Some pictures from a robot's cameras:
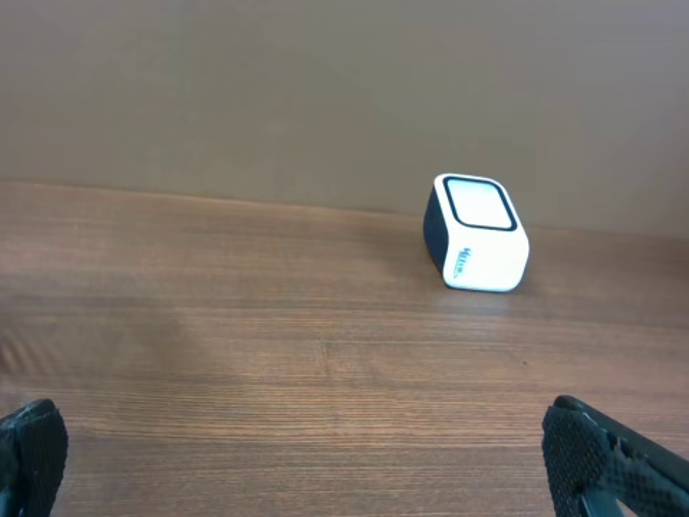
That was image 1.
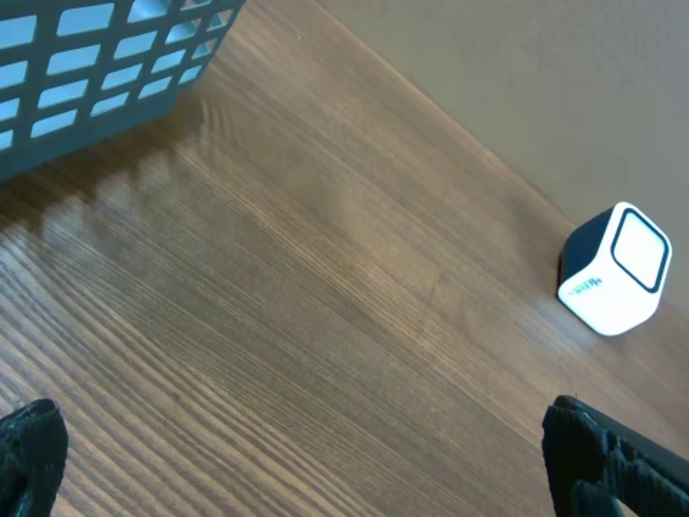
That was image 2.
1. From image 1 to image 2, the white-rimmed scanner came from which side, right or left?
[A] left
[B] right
A
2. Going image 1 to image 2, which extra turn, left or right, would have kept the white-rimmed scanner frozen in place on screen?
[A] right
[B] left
A
